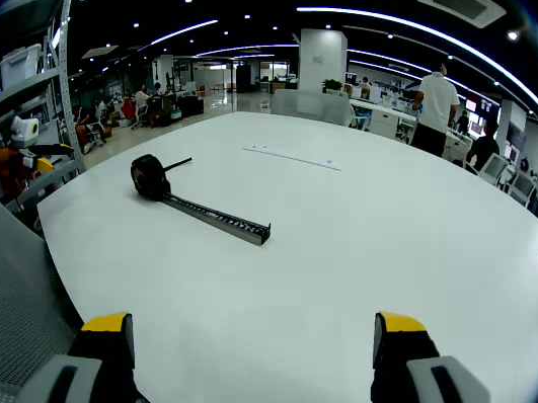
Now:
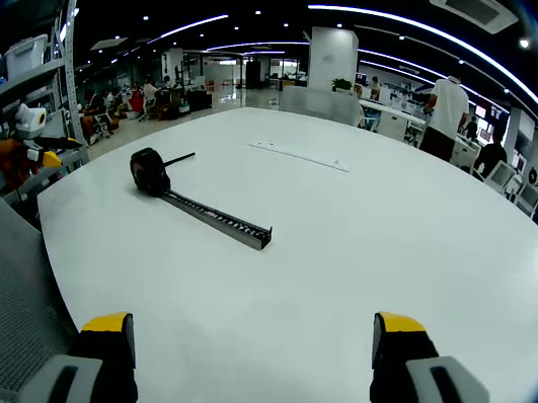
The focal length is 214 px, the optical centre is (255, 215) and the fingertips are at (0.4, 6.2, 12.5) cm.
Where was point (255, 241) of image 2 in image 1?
[255, 237]
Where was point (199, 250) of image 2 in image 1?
[202, 248]
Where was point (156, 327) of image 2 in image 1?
[158, 328]
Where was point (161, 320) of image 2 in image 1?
[163, 321]
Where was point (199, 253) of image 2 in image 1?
[202, 251]
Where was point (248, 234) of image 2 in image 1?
[248, 231]
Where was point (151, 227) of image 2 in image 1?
[154, 229]
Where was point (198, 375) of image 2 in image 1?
[200, 376]
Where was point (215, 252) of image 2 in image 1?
[217, 249]
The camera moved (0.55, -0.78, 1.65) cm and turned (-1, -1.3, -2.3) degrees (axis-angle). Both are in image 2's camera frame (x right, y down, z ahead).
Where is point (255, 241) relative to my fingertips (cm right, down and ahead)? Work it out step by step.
In image 1: (255, 237)
Lens distortion: small
With the camera's turn undone = (255, 237) rotated by (1, 1.3, 2.3) degrees = (259, 233)
Shift in y = 233 - 241 = -8 px, too small to triangulate
Depth by eye ~ 28.2 cm
Right of the camera = (x - centre x) * depth / focal length = (255 - 255) * 28.2 / 214 = 0.0 cm
Down from the camera = (y - centre y) * depth / focal length = (241 - 215) * 28.2 / 214 = 3.4 cm
From the fingertips = (right, down, depth) - fingertips = (0.0, 3.4, 28.2) - (0.4, 6.2, 12.5) = (-0.4, -2.8, 15.7) cm
Between the fingers? no
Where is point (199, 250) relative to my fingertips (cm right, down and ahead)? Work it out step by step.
In image 1: (202, 248)
Lens distortion: small
With the camera's turn undone = (202, 248) rotated by (1, 1.3, 2.3) degrees = (206, 242)
Shift in y = 242 - 250 = -8 px, too small to triangulate
Depth by eye ~ 28.0 cm
Right of the camera ~ -7.7 cm
Down from the camera ~ 4.7 cm
From the fingertips = (right, down, depth) - fingertips = (-7.7, 4.7, 28.0) - (0.4, 6.2, 12.5) = (-8.1, -1.5, 15.5) cm
Between the fingers? no
